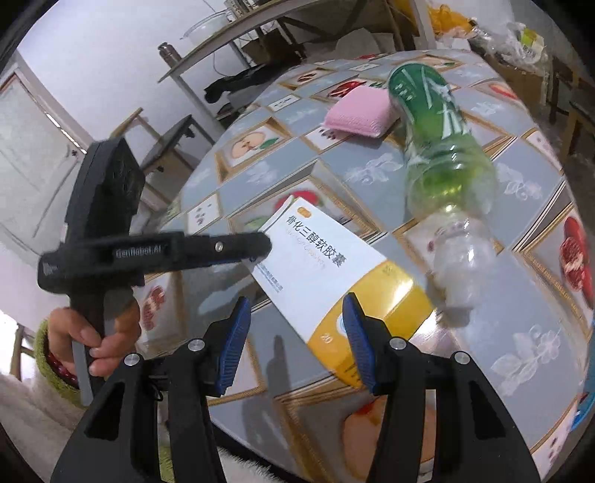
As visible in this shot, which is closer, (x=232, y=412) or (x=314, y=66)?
(x=232, y=412)

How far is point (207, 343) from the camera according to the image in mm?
76

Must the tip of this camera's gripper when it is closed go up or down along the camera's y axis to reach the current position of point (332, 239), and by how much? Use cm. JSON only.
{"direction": "up", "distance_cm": 4.0}

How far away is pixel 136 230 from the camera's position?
149.9cm

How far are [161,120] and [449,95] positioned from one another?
168.3cm

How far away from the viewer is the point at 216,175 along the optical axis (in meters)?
0.345

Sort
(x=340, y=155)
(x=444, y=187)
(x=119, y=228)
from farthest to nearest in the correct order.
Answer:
(x=340, y=155) > (x=119, y=228) > (x=444, y=187)

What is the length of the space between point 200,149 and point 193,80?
0.502 metres

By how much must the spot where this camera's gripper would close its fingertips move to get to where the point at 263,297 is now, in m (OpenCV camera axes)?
(-0.027, 0.008, 0.062)

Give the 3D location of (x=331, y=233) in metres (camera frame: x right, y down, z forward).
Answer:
(0.025, -0.008, 0.154)

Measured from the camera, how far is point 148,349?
220 millimetres

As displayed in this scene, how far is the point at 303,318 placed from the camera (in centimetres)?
13.4

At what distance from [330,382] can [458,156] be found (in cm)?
16.6

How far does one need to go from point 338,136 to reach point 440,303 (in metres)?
0.228

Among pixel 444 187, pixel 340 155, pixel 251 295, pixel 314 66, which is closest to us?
pixel 444 187

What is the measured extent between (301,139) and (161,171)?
1193mm

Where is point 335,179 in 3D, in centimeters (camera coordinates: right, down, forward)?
(4.2, -6.8, 22.6)

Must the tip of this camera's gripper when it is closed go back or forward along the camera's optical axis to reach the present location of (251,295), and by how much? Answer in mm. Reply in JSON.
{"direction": "forward", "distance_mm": 69}

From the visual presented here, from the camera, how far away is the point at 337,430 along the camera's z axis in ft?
0.367

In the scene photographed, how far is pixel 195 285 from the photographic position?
0.776ft

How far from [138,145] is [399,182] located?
5.321 feet

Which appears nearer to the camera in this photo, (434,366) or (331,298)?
(434,366)

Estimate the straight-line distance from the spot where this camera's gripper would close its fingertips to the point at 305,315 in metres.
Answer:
0.010

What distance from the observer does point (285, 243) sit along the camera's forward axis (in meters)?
0.167

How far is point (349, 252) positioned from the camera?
0.465 ft

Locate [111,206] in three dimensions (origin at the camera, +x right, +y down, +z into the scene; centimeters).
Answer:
(-13.2, -2.8, 12.4)

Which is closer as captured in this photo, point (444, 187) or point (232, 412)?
point (444, 187)
